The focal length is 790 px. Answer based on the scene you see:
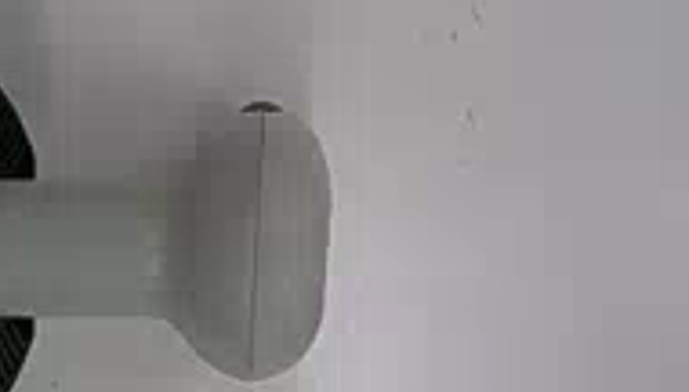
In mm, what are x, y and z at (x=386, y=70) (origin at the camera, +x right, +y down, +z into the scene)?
(14, -43, 275)

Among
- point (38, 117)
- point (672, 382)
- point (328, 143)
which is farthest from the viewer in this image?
point (672, 382)

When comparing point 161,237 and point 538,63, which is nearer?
point 161,237

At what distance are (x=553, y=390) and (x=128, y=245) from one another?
230mm

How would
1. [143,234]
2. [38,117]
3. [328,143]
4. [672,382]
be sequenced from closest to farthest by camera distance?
[143,234] < [38,117] < [328,143] < [672,382]

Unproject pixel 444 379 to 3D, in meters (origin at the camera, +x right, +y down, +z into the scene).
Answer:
(0.038, 0.072, 0.307)

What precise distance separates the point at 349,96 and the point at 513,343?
0.13 meters

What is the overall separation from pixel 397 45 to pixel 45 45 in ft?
0.39

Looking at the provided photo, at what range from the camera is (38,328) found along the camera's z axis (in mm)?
215

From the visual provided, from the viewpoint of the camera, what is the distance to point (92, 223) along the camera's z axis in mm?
174

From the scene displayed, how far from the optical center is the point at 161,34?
228 millimetres

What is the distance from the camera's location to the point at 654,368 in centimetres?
38.1

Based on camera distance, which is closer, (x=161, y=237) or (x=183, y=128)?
(x=161, y=237)

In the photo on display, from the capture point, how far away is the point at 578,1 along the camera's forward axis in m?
0.33

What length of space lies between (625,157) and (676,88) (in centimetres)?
4.3

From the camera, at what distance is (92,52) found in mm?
217

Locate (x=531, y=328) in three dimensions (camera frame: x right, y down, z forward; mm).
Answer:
(77, 55, 331)

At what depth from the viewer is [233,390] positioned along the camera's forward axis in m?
0.25

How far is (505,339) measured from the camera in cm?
32.3

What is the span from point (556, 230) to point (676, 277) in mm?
88

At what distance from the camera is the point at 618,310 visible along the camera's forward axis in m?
0.36

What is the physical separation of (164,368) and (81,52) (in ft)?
0.32

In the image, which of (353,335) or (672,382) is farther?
(672,382)
